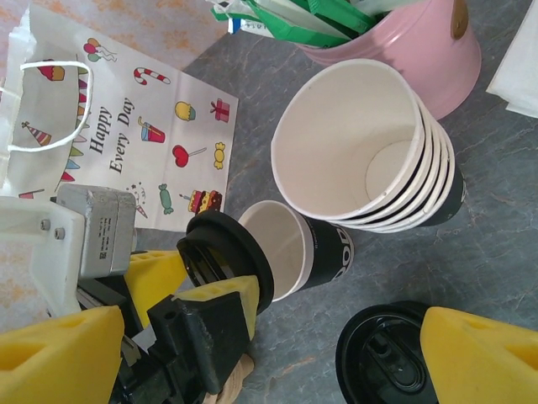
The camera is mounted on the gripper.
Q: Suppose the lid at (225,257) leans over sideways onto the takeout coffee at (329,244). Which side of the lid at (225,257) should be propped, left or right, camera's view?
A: Right
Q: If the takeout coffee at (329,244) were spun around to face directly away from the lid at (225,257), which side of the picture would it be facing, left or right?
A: Right
